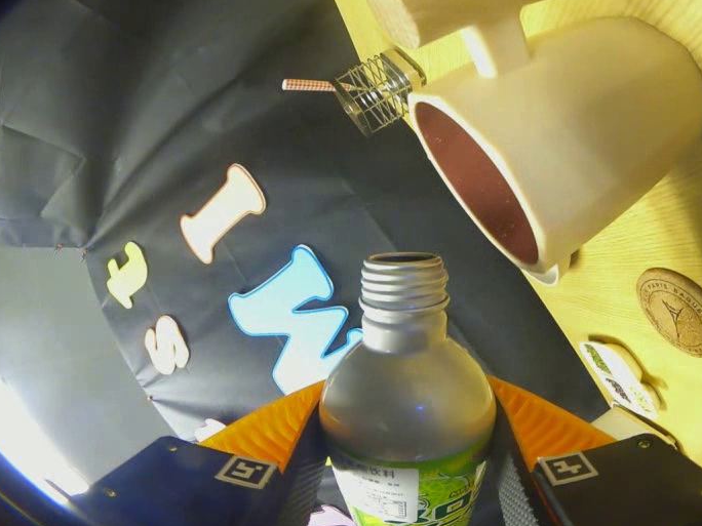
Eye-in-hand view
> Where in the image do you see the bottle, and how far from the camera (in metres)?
(408, 419), 0.091 metres
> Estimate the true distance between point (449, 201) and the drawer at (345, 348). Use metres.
Can't see any drawer
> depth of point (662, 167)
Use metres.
0.069 metres
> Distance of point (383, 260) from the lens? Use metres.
0.107 metres
